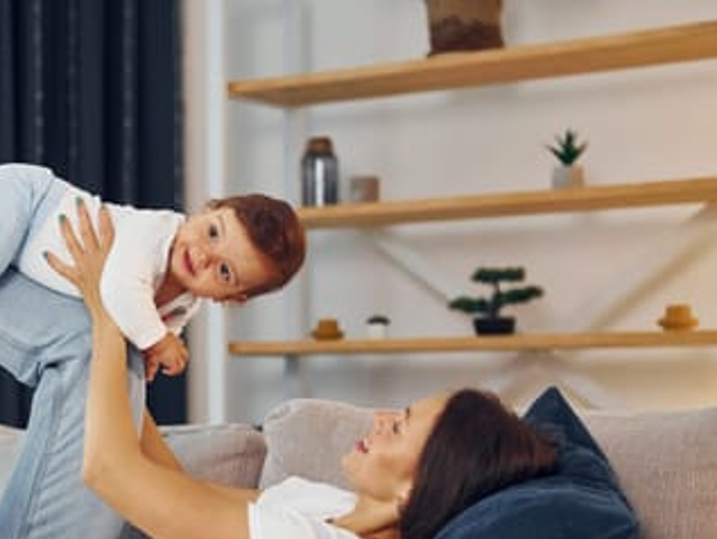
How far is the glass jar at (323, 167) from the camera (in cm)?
477.7
